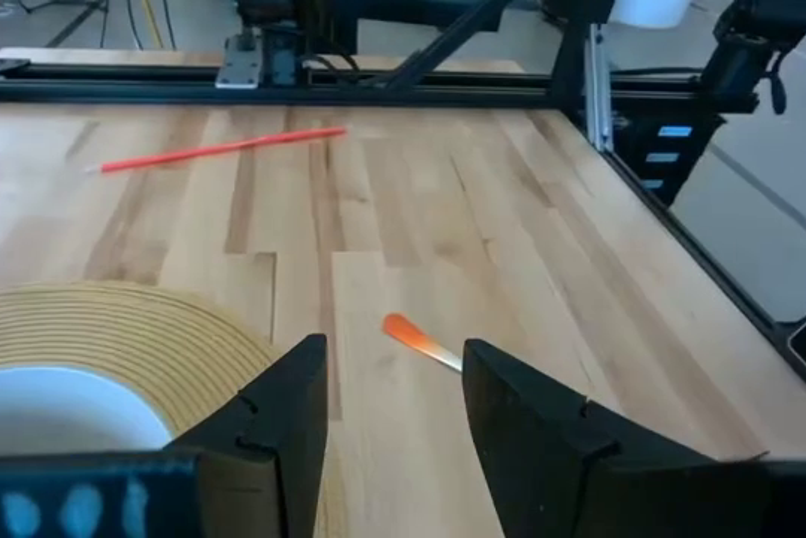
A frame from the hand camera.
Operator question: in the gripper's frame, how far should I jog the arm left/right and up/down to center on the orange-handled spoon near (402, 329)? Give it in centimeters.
right: 2.1 centimeters, down: 10.0 centimeters

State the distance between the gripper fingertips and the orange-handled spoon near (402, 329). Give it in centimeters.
roughly 23.7 centimeters

